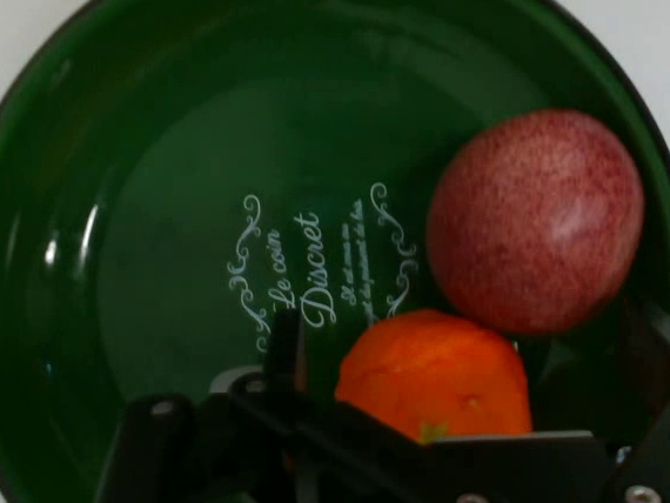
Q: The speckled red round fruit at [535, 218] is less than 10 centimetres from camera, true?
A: No.
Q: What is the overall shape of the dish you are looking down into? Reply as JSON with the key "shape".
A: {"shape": "round"}
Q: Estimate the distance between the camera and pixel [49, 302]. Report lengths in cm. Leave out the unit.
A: 24.2
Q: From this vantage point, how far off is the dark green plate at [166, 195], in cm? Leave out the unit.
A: 24.6
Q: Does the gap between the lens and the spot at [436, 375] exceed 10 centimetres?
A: Yes.
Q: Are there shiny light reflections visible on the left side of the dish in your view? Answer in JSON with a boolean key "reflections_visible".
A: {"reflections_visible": true}
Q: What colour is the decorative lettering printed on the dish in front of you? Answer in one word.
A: White
